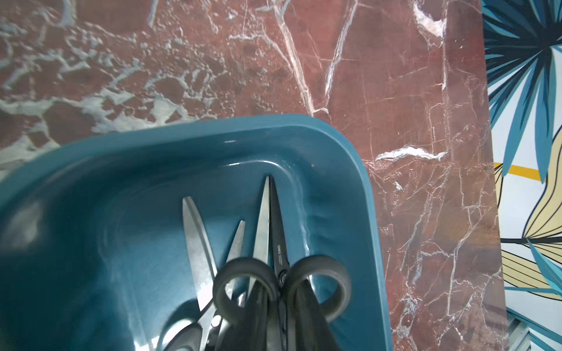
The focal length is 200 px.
Of pixel column 492, row 168 and pixel column 348, row 251, the one nearer the lens is pixel column 348, row 251.
Pixel column 358, row 182 is at a depth of 0.11 m.
Depth-wise, of pixel column 119, row 21 and pixel column 504, row 140, the nearer is pixel column 119, row 21.
Pixel column 123, row 101 appears at a camera distance of 0.12 m.
The picture puts pixel column 142, row 189 at a depth of 0.12 m.
The vector from pixel column 142, row 189 to pixel column 119, row 21 has a length of 0.10 m.
